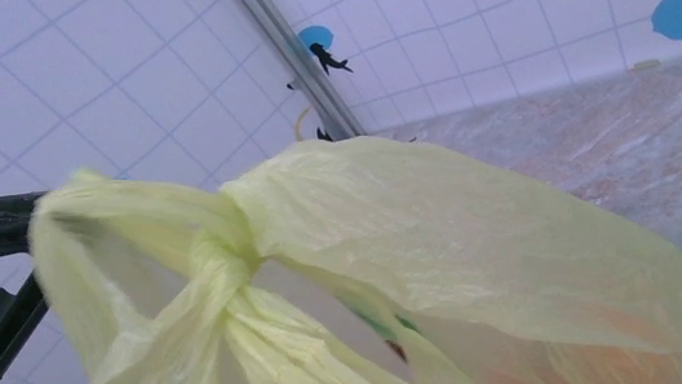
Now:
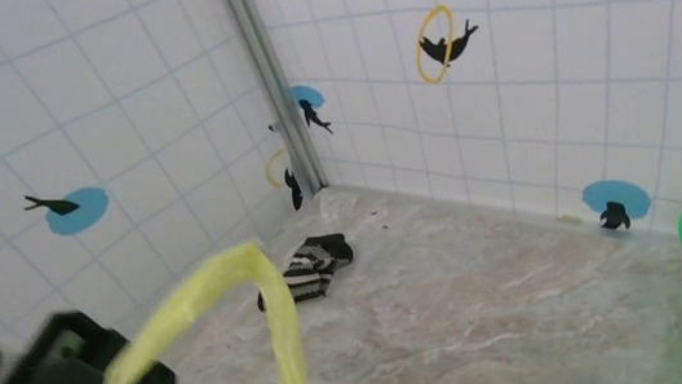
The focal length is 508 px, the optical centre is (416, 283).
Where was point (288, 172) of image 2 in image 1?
[320, 131]
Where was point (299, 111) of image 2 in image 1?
[313, 60]
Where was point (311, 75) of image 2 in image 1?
[312, 10]
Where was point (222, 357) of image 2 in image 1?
hidden
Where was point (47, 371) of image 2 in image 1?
moved
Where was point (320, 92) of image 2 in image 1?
[326, 26]
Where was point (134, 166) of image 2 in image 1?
[152, 149]
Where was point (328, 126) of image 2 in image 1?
[346, 64]
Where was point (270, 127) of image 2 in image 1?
[289, 85]
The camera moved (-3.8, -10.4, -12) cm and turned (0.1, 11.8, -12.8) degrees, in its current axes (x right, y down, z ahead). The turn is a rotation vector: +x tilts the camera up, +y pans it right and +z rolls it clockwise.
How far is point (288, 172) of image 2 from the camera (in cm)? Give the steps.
In image 1: (320, 131)
Lens distortion: small
Corrected for the turn = (320, 131) rotated by (-0.1, -11.8, 12.8) degrees = (246, 93)
Disparity in y = 93 − 172 = -79 px
Pixels from centre = 93 − 283 = -190 px
Depth = (focal length × move down − pixels from centre × move ahead) / disparity = (508 × (-10.4) − (-190) × (-12)) / (-79) = (-5283.2 − 2280) / (-79) = -7563.2 / (-79) = 95.7 cm
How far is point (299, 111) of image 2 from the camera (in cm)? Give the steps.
In image 1: (313, 60)
Lens distortion: small
Corrected for the turn = (313, 60) rotated by (-0.1, -11.8, 12.8) degrees = (255, 19)
Disparity in y = 19 − 111 = -92 px
Pixels from centre = 19 − 283 = -264 px
Depth = (focal length × move down − pixels from centre × move ahead) / disparity = (508 × (-10.4) − (-264) × (-12)) / (-92) = (-5283.2 − 3168) / (-92) = -8451.2 / (-92) = 91.9 cm
